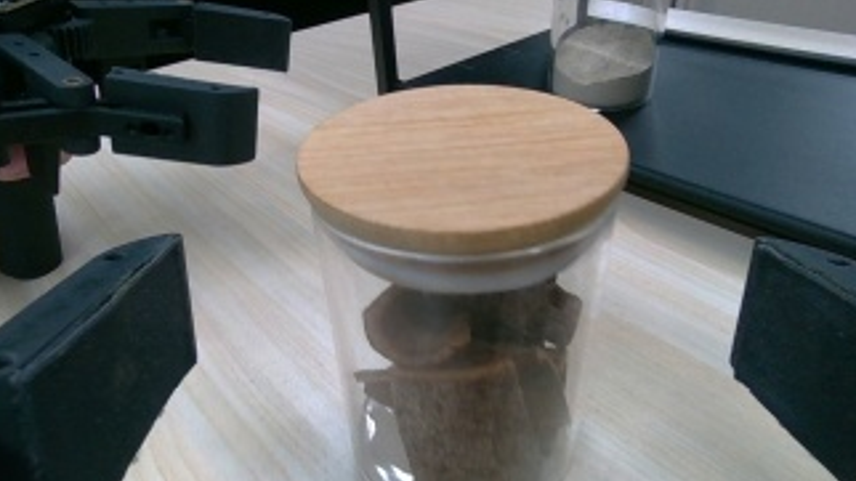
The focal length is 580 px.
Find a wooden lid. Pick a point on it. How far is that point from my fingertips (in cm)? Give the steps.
Where the fingertips would meet: pixel (451, 249), depth ≈ 11.2 cm
Wooden lid: pixel (466, 168), depth ≈ 11.1 cm
Forward = object depth - fingertip depth = 11.1 - 11.2 = -0.1 cm
Right of the fingertips ≈ 0.3 cm
Down from the fingertips ≈ -1.6 cm
Straight-line distance = sqrt(forward^2 + right^2 + down^2) = sqrt((-0.1)^2 + 0.3^2 + (-1.6)^2) = 1.6 cm
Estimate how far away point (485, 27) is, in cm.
50.9
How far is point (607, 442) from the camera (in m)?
0.158
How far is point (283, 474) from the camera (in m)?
0.155
